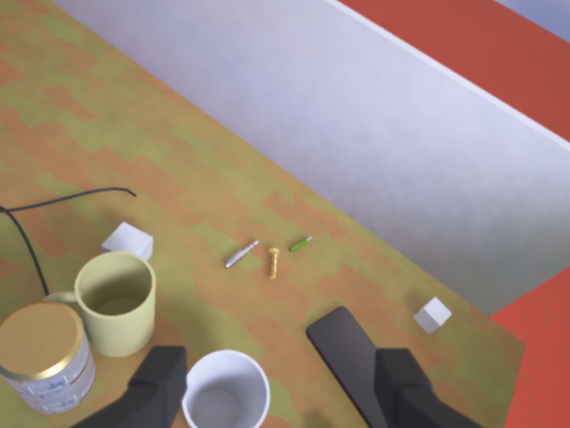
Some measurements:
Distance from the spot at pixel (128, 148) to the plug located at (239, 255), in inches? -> 9.7 inches
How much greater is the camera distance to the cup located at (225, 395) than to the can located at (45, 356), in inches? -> 5.0 inches
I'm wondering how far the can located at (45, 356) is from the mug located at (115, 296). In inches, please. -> 6.1 inches
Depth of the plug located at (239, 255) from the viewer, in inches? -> 21.9 inches
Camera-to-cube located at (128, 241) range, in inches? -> 19.5 inches
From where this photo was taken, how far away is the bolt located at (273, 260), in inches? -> 22.3 inches
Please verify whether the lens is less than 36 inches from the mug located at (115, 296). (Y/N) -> Y
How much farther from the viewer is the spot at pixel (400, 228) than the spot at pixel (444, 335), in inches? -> 9.9 inches
